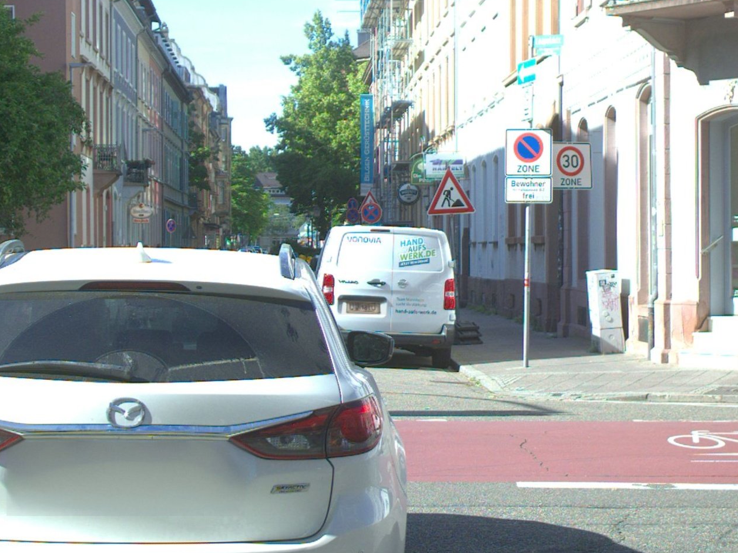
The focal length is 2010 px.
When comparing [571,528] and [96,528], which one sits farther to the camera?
[571,528]

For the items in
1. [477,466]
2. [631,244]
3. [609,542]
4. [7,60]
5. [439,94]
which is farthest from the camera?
[439,94]

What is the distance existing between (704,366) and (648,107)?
491cm

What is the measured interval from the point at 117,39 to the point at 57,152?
1562 inches

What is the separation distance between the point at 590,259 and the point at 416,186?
34.2 metres

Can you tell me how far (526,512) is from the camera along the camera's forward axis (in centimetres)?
1108

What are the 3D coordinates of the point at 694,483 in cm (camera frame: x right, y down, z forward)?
(199, 126, 1233)

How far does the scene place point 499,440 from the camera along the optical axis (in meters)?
14.6

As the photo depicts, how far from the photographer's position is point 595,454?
13.8m

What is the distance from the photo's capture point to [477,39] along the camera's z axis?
2110 inches

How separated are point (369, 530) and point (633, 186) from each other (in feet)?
78.2

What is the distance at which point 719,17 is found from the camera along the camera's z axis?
2375 centimetres

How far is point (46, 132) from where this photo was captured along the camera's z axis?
3677cm

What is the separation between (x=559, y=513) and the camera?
10990 mm

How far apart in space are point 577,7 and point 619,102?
384 cm

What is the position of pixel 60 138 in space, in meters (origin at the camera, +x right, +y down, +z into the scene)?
(-5.72, -2.54, 37.35)

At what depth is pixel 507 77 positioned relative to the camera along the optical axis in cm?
4641

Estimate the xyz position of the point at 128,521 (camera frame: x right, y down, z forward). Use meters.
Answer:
(-0.71, 0.72, 5.96)

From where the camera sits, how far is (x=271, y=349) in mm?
6405

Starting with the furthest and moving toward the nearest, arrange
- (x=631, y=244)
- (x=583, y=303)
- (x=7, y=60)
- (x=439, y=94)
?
(x=439, y=94)
(x=7, y=60)
(x=583, y=303)
(x=631, y=244)

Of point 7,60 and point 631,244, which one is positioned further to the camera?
point 7,60

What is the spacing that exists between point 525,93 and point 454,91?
64.8 ft

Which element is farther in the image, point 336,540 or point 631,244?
point 631,244
